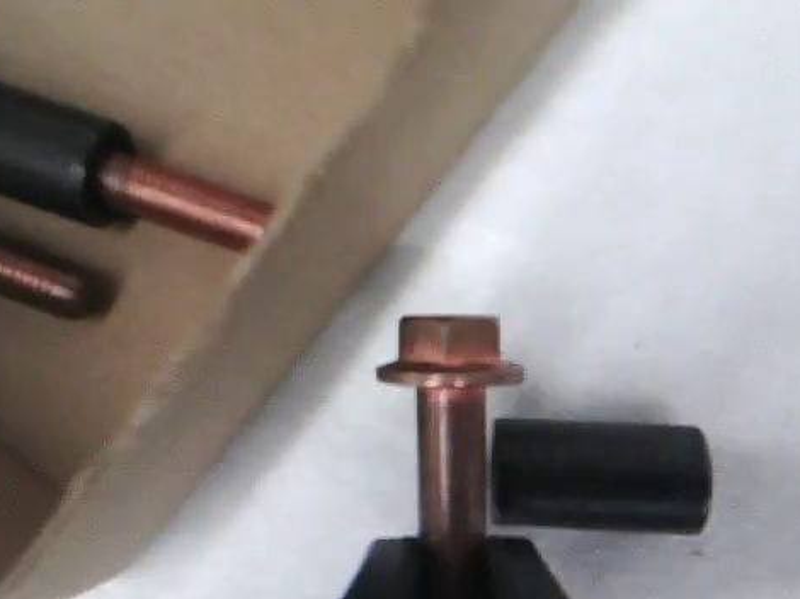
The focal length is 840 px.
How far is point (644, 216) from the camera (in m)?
0.149
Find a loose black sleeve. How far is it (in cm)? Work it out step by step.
Position in the image: (600, 479)
Endpoints: (599, 529), (604, 422)
Size in the image = sqrt((604 - 599)**2 + (529 - 422)**2) = 107 px
Real size ~ 1.7 cm
Distance from the camera = focal length * real size / size in the image = 840 * 1.7 / 107 = 13.3 cm
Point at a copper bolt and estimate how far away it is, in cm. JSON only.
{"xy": [450, 410], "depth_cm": 10.5}
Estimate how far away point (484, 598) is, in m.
0.107
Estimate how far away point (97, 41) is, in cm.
15.0
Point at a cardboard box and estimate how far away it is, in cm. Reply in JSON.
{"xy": [220, 366], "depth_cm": 11.8}
